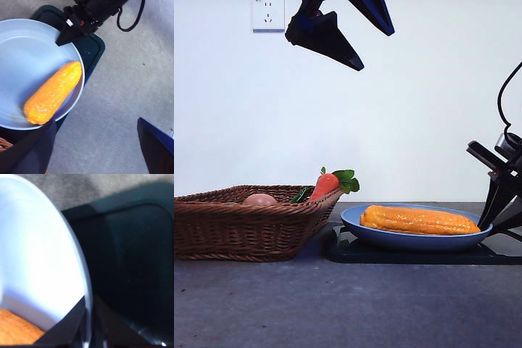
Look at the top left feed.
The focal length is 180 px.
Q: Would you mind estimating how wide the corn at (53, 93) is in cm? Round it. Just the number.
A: 4
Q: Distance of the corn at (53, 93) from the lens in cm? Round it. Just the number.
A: 30
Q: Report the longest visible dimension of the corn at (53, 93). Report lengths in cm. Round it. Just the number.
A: 13
